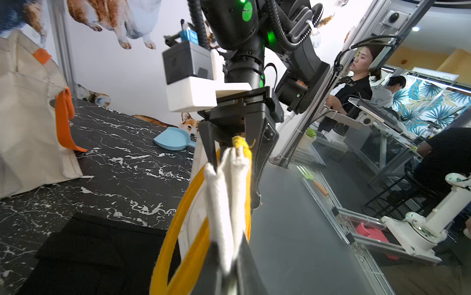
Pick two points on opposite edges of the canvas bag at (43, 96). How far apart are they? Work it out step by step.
Physical size ≈ 34.6 cm
Edge pixels: (43, 49), (43, 184)
Size in pixels = 184 − 49 = 135 px
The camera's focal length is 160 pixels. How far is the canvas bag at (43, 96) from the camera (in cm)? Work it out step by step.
Distance from the camera = focal length × physical size ÷ size in pixels = 160 × 34.6 ÷ 135 = 41.0 cm
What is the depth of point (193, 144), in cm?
70.1
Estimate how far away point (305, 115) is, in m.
0.735
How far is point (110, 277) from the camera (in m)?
0.321
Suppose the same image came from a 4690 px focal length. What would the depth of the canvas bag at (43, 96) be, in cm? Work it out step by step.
Distance from the camera = focal length × physical size ÷ size in pixels = 4690 × 34.6 ÷ 135 = 1202.0 cm
